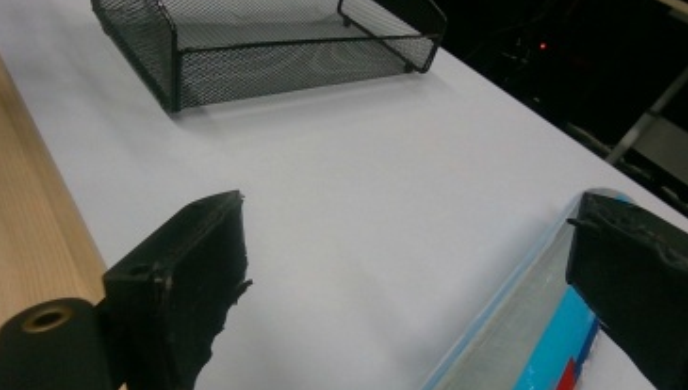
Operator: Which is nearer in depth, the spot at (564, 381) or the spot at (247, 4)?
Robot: the spot at (564, 381)
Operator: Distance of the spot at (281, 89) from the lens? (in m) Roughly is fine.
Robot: approximately 0.38m
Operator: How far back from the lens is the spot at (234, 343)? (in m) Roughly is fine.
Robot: approximately 0.21m
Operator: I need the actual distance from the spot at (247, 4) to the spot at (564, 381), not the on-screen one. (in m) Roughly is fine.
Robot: approximately 0.51m
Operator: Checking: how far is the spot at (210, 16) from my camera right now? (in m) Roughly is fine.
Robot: approximately 0.46m
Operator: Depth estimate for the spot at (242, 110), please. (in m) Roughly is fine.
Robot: approximately 0.35m
